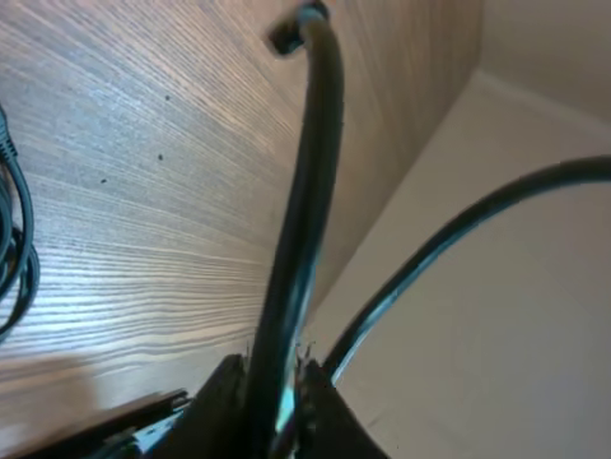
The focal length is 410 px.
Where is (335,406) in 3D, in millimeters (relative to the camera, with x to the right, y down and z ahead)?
(5, 29, 69)

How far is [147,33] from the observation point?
229mm

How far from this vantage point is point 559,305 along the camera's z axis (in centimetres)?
75.4

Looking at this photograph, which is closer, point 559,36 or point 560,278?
point 559,36

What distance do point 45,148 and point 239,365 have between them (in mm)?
199

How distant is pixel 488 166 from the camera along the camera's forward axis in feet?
2.705

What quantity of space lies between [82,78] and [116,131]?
0.042 m

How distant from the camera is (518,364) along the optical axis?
76.6 centimetres

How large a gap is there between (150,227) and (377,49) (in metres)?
0.319

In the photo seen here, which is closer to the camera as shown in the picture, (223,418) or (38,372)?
(223,418)

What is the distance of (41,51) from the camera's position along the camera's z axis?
19.0 cm

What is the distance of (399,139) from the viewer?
2.312 ft

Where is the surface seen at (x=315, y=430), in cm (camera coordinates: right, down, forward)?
(0.1, 3.0, 6.2)

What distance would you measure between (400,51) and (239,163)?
0.274 m

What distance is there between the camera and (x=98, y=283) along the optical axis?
31.1 centimetres

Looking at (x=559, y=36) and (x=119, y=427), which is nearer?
(x=119, y=427)

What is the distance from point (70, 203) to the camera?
25.0 centimetres

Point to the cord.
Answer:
(307,191)
